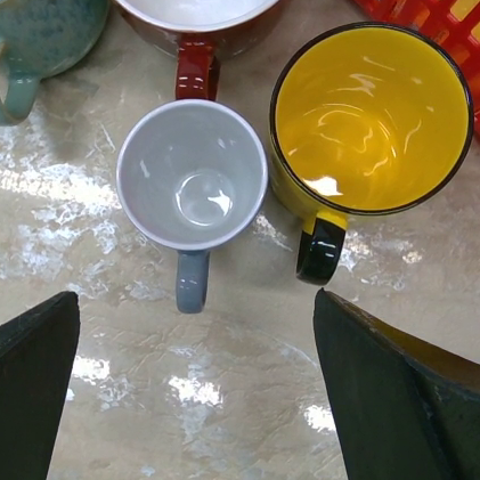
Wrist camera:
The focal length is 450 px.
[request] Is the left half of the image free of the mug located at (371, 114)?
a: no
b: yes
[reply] b
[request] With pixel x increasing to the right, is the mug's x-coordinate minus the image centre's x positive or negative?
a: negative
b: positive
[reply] b
